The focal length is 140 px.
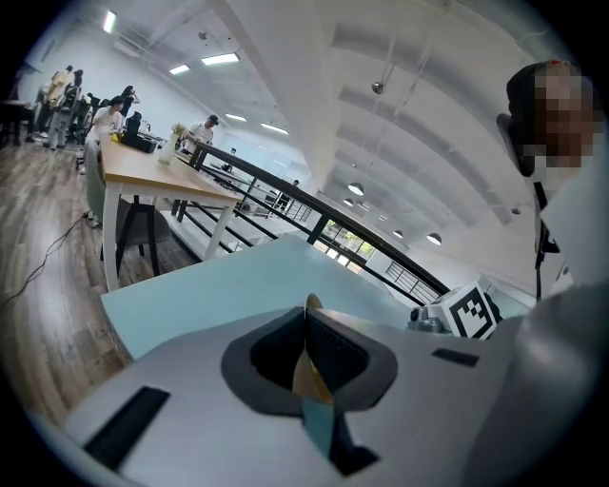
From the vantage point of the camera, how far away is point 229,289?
215 millimetres

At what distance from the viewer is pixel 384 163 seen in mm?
4100

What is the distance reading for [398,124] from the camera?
8.341 ft

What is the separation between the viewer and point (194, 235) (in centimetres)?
135.2

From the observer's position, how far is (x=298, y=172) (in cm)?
579.5

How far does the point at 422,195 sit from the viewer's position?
411.0 cm

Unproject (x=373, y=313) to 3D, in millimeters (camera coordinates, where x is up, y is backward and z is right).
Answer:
(-257, -439, 237)

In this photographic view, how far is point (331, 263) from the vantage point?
716 millimetres

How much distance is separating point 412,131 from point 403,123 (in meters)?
0.30

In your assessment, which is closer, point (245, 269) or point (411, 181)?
point (245, 269)

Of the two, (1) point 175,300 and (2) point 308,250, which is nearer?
(1) point 175,300

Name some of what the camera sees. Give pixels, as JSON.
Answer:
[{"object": "bowl", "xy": [311, 373]}]

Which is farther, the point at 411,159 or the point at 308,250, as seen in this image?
the point at 411,159

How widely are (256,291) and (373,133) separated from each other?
4.83m

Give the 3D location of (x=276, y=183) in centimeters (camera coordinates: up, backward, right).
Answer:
(42.9, -103.6, -21.6)

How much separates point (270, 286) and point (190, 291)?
155 millimetres

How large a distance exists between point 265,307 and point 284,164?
628.1cm

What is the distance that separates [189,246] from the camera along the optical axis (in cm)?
116.3
